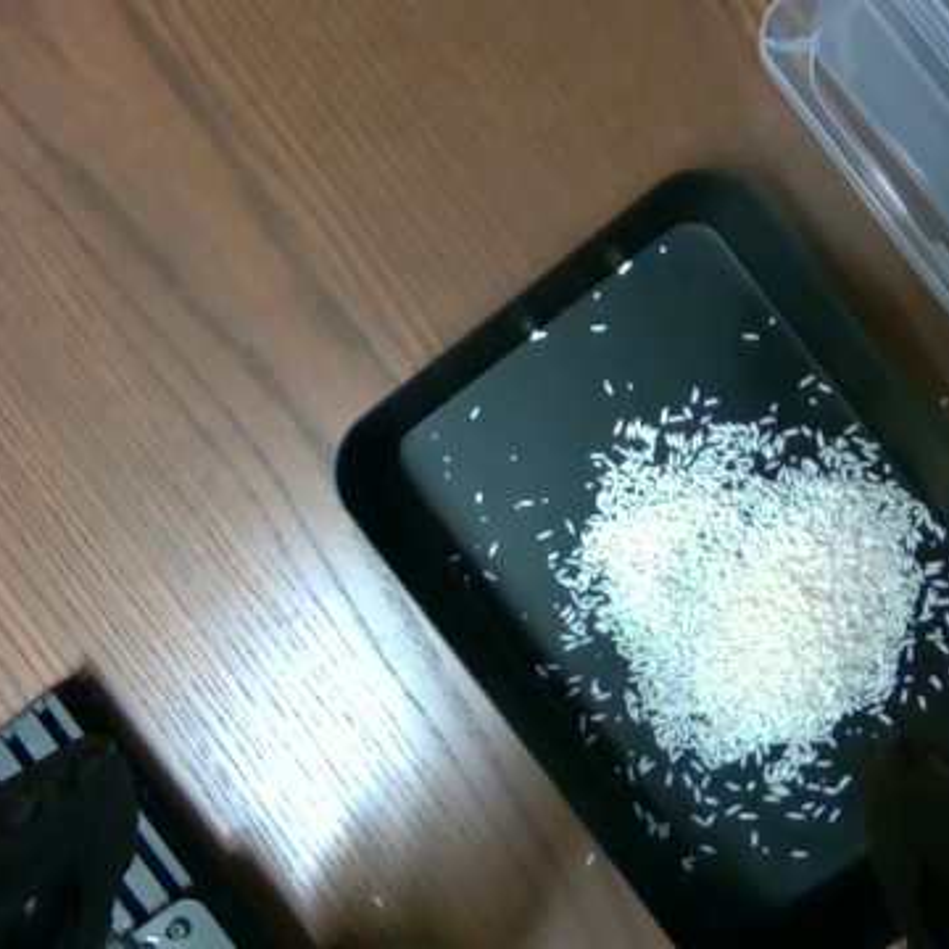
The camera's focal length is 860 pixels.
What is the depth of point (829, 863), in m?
0.35
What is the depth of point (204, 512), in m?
0.37
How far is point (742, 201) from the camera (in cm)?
33.0
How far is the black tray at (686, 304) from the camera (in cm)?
34.3
